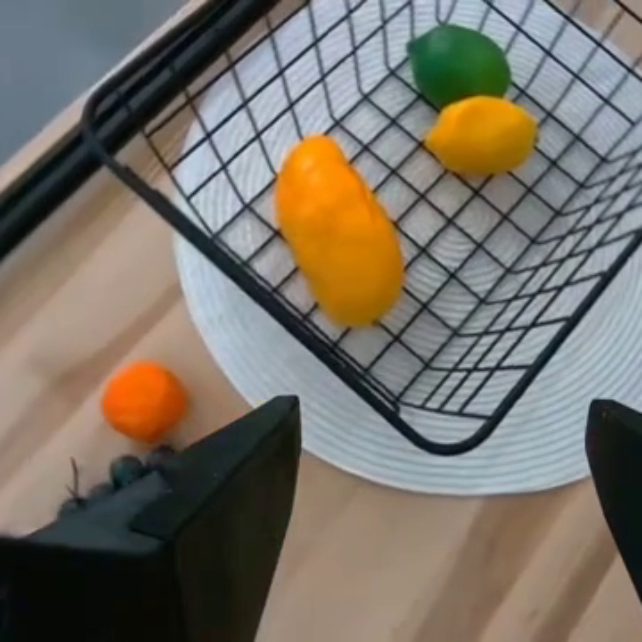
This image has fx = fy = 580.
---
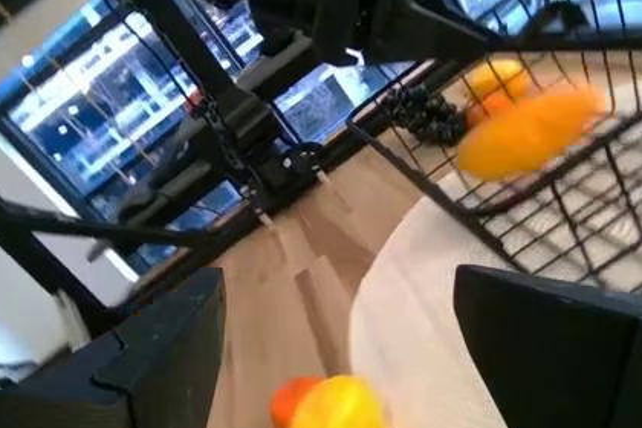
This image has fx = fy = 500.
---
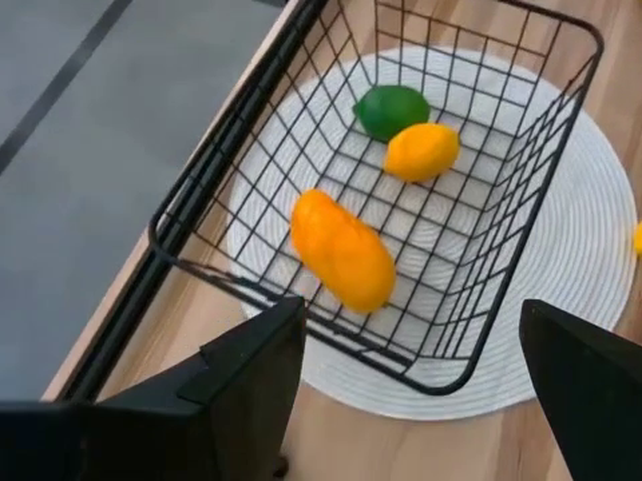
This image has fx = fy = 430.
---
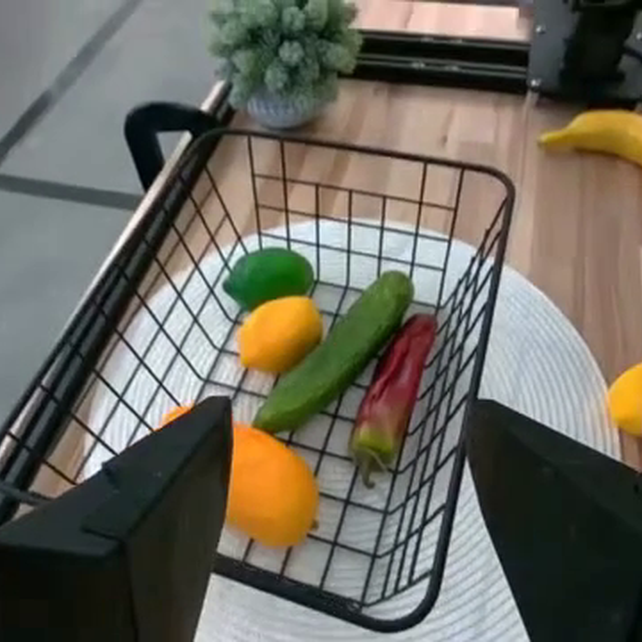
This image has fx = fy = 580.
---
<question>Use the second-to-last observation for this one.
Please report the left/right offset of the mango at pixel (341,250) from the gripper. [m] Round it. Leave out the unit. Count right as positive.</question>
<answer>-0.04</answer>
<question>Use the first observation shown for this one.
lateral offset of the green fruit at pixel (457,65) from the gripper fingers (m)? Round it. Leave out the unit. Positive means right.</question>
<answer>0.02</answer>
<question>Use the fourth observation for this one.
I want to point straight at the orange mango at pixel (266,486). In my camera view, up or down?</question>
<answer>down</answer>
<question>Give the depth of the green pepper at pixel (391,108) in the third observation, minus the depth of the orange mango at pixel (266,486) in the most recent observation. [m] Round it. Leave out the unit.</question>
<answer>0.06</answer>
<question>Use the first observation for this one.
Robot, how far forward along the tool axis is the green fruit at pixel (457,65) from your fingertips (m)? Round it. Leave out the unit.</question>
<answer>0.31</answer>
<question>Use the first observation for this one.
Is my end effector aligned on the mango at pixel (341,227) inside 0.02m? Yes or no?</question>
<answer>No.</answer>
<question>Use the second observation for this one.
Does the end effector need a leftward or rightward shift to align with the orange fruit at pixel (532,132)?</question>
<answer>right</answer>
